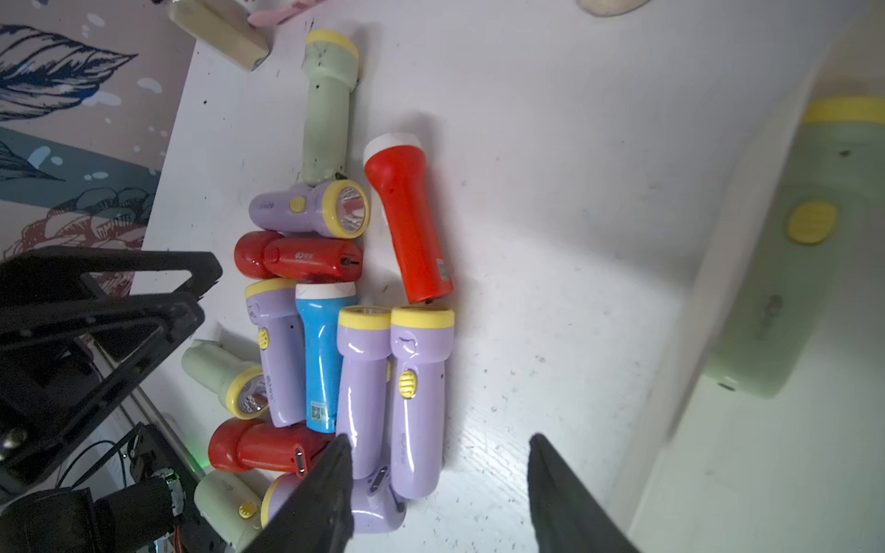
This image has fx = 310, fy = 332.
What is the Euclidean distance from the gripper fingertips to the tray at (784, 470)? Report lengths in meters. about 0.187 m
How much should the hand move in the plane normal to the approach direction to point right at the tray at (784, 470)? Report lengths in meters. right 0.171 m, down 0.064 m
